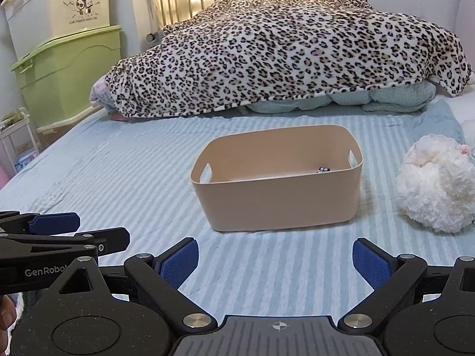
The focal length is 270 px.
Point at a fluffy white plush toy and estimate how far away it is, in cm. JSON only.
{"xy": [438, 185], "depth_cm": 41.4}
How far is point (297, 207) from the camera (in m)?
0.448
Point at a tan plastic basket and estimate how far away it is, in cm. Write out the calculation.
Pixel: (281, 204)
Opposite edges: (193, 187), (361, 171)
Apparent span = √((361 - 193)² + (187 - 171)²) = 169 px
True span ≈ 27.4 cm
Depth = focal length · true span / apparent span = 270 · 27.4 / 169 = 43.8 cm
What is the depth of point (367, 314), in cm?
6.0
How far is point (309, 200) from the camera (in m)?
0.440
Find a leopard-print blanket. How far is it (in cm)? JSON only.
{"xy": [292, 51], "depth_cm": 82.4}
